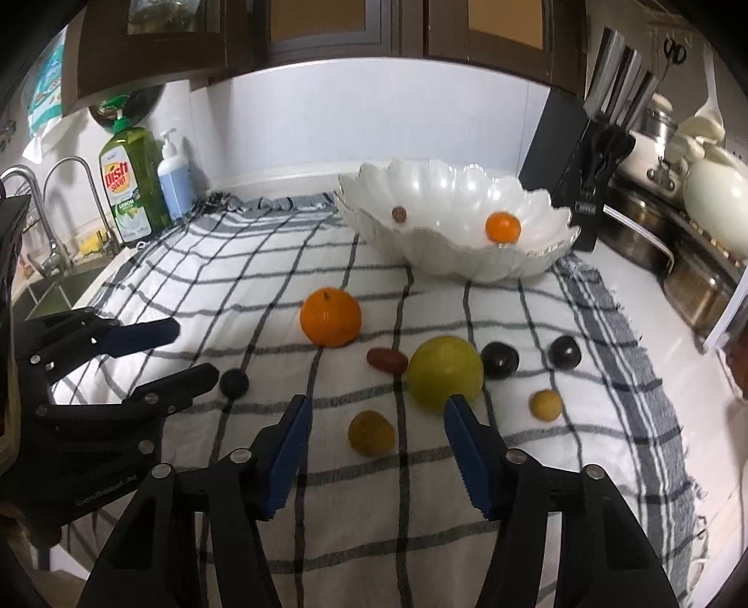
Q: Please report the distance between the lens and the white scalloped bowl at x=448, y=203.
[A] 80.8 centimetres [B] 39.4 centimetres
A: B
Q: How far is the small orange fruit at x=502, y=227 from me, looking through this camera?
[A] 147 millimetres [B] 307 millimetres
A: B
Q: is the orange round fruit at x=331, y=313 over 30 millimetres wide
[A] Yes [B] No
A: A
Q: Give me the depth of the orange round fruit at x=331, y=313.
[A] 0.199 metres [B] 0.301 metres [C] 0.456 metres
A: A
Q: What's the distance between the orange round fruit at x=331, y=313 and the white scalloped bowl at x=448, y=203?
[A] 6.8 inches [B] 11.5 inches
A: B
